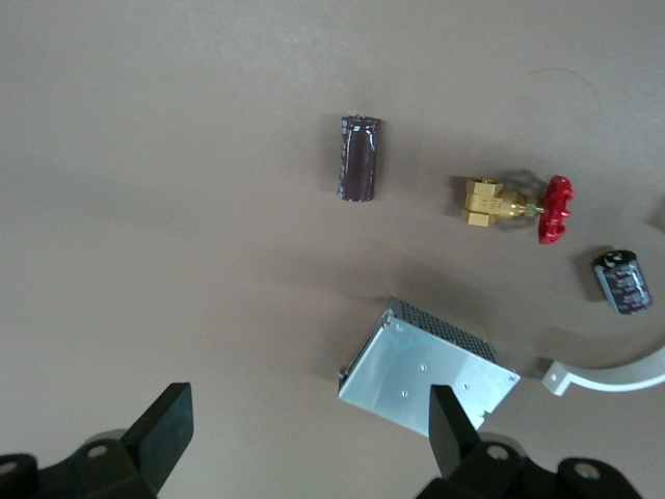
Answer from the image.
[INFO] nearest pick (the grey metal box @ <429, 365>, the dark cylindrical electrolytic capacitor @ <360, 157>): dark cylindrical electrolytic capacitor
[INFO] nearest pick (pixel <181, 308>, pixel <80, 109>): pixel <80, 109>
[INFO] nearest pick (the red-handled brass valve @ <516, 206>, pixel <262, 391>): red-handled brass valve @ <516, 206>
